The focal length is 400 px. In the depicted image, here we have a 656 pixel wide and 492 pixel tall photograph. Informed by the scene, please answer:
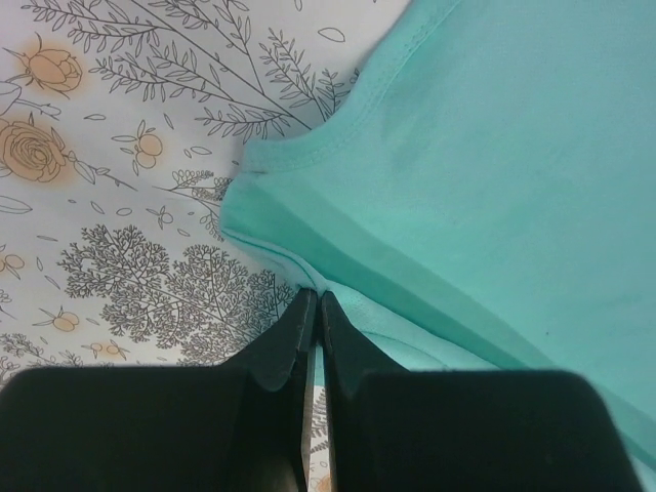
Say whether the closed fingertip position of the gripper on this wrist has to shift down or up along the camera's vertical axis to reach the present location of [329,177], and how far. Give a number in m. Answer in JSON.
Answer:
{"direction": "up", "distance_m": 0.052}

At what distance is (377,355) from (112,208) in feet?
0.529

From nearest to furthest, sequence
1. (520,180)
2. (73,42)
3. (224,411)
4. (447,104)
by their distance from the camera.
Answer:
(224,411)
(73,42)
(447,104)
(520,180)

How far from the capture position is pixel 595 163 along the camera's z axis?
20.9cm

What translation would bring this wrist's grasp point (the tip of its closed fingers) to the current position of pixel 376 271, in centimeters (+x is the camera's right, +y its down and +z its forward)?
(3.3, -0.6, 7.6)

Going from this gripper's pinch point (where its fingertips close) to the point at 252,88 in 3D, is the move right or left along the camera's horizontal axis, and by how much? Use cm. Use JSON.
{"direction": "left", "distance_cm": 2.8}

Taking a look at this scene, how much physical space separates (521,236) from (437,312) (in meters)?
0.065

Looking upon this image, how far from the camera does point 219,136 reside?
181mm

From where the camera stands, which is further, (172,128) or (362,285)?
(362,285)

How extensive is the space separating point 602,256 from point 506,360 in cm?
9.0

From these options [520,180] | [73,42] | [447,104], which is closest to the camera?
[73,42]

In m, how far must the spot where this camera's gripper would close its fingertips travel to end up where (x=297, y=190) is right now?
0.066

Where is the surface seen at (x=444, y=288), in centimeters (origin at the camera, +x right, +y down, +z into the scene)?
(7.4, 2.3, 23.8)

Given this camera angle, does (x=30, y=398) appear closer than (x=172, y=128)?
Yes

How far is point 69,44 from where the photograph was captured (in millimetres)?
157

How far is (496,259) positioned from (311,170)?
0.404 feet

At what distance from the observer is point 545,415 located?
3.0 centimetres

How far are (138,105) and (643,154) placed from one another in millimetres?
251

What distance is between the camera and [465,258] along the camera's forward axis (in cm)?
22.9

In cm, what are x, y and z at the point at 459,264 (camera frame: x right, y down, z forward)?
(8.0, 0.9, 23.1)

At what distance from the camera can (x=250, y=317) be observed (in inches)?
9.28

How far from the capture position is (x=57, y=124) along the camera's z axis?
0.561ft

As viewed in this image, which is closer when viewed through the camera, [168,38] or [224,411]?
[224,411]

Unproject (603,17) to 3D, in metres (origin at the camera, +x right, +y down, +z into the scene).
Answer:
(0.123, -0.101, 0.173)

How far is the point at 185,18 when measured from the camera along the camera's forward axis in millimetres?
156

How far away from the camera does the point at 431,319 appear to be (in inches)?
9.74

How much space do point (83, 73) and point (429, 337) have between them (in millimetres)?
219
